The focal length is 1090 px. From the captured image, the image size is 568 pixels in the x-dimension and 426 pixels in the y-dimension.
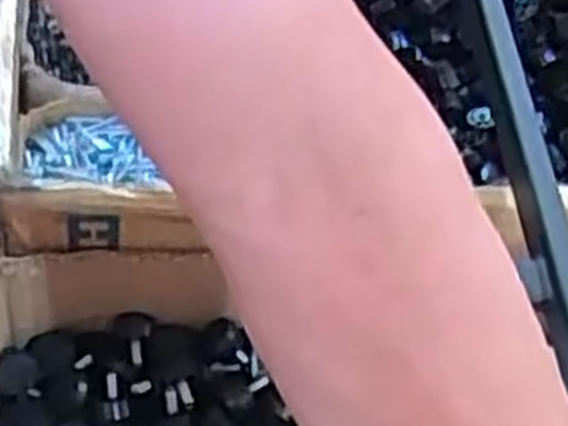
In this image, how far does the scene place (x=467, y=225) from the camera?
39.8 centimetres

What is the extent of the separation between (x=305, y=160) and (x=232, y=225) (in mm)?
36

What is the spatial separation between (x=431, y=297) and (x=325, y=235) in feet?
0.139

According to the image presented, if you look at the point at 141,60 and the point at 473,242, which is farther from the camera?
the point at 473,242

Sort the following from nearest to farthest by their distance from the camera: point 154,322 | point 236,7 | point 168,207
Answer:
point 236,7
point 168,207
point 154,322

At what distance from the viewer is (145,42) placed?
0.347 meters

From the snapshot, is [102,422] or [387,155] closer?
[387,155]

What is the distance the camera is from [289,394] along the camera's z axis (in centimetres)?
41.4

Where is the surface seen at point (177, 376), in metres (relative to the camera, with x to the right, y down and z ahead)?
(-0.069, 0.106, 0.709)

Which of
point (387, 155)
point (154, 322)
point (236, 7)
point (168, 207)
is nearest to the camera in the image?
point (236, 7)

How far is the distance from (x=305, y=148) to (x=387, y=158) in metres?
0.029

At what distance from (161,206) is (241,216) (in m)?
0.272

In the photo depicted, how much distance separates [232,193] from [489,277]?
3.81 inches

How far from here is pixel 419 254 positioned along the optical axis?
38.6 cm

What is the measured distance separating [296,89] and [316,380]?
4.32 inches

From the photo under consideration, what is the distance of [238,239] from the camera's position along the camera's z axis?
0.389m

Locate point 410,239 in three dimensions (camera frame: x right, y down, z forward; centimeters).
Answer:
(4.3, 0.9, 38.5)

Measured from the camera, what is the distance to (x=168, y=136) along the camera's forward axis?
0.369 m

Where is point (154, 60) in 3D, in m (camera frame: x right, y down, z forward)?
(-0.042, -0.050, 0.349)

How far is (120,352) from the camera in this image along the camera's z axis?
27.87 inches

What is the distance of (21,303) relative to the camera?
68.1 cm

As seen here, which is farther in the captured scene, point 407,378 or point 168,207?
point 168,207

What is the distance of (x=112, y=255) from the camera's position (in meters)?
0.665
